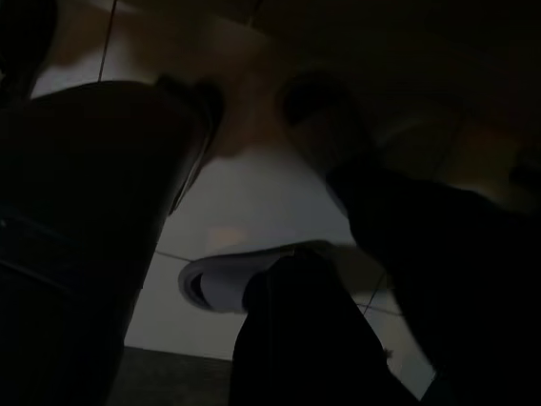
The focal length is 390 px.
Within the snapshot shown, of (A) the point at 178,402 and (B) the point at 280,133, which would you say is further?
(A) the point at 178,402

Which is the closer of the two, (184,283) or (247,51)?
(247,51)

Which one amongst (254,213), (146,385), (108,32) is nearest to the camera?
(108,32)

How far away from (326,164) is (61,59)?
0.377 m

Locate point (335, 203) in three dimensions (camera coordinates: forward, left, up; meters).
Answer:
(0.573, -0.096, 0.000)

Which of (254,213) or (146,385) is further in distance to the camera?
(146,385)

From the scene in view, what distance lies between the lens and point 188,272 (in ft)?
2.062

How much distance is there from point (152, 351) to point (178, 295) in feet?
0.498

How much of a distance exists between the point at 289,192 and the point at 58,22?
380mm

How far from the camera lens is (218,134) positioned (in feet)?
1.810

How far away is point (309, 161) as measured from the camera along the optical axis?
56.9cm

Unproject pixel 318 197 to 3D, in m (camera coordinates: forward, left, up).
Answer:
(0.607, -0.074, 0.009)

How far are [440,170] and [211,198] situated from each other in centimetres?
36.0

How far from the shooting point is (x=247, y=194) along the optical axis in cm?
59.2

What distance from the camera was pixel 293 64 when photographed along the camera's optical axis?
1.714 feet

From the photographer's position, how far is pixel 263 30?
48.7cm

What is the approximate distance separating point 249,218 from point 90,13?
348 mm

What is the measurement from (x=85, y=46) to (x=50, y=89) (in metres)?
0.076

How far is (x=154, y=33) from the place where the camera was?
496 millimetres

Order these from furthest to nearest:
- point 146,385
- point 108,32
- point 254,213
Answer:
point 146,385 → point 254,213 → point 108,32

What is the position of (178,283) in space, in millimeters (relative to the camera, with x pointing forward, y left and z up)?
(650, 156, -135)

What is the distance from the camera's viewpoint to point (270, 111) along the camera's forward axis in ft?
1.790

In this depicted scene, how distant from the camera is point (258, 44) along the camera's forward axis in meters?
0.508
